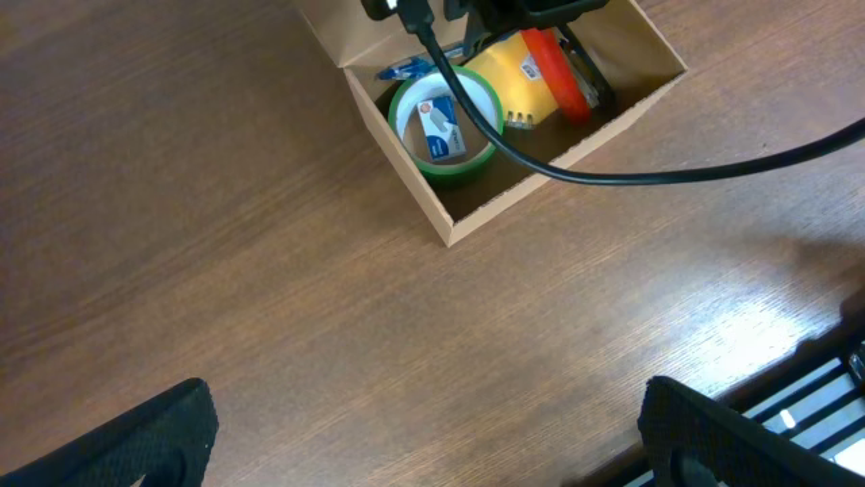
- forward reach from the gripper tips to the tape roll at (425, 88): 12.1 in.
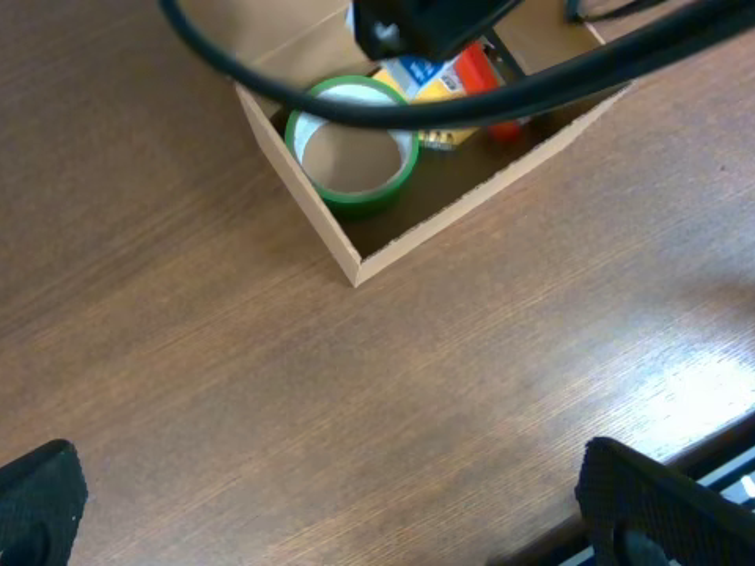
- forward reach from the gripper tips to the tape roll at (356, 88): 11.8 in.
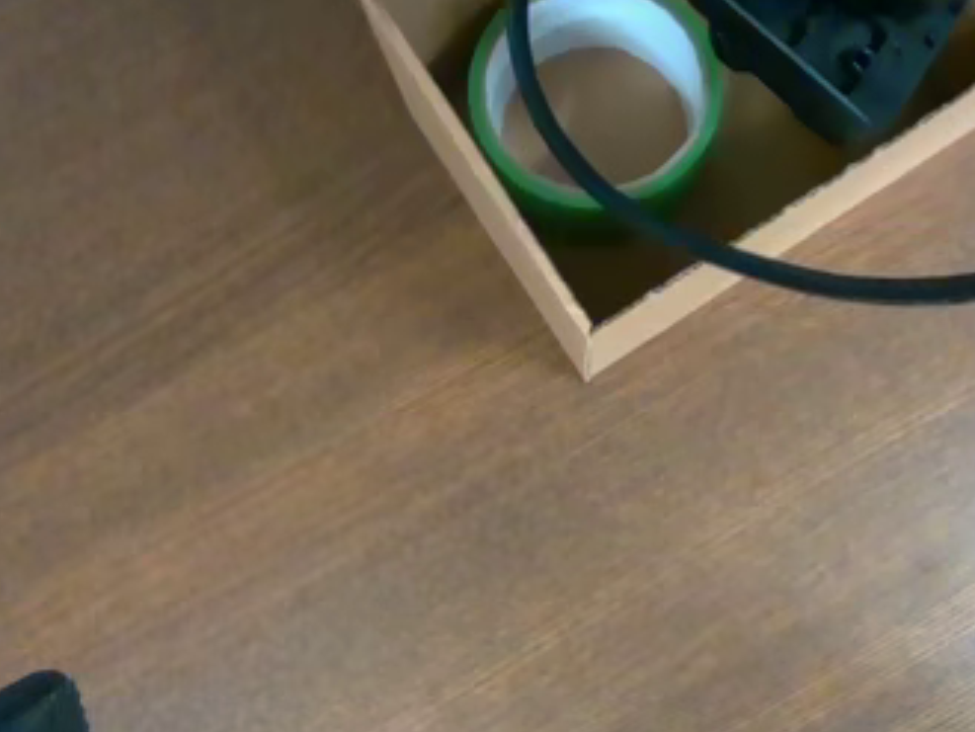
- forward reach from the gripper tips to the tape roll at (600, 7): 12.9 in.
